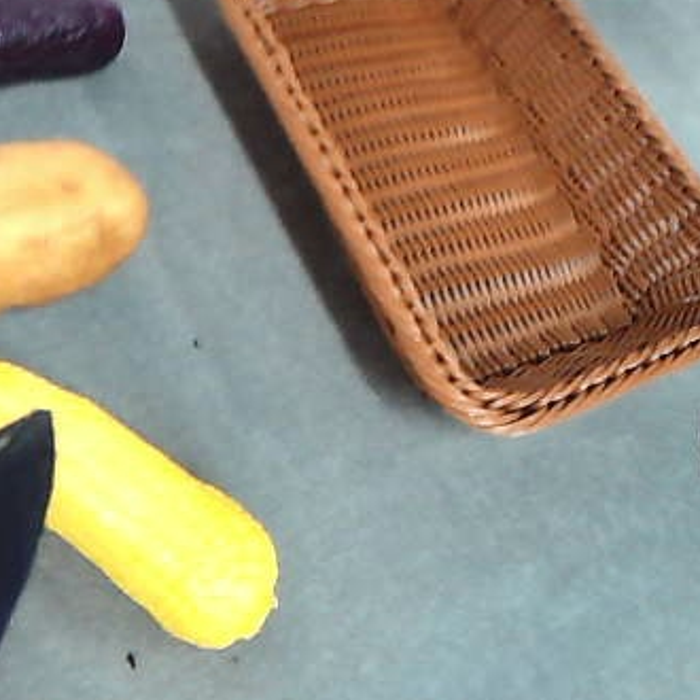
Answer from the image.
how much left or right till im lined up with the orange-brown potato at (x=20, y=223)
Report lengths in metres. Estimate: 0.128 m to the left.
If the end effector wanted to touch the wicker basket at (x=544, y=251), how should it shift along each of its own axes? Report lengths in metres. Move the gripper 0.082 m to the right, 0.103 m down and 0.339 m forward.
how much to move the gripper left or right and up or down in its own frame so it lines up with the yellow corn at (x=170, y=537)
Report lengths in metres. To line the gripper up with the yellow corn at (x=170, y=537) in its own frame, it should move 0.068 m to the left and 0.127 m down.
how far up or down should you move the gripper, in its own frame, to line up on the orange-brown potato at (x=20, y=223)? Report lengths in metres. You'd move 0.041 m down.
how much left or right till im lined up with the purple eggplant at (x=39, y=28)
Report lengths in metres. Estimate: 0.148 m to the left.
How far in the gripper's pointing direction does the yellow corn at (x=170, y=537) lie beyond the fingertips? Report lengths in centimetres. It's 14.3 cm.
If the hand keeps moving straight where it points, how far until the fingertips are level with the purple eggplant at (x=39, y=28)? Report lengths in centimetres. I'd say 30.7 cm.
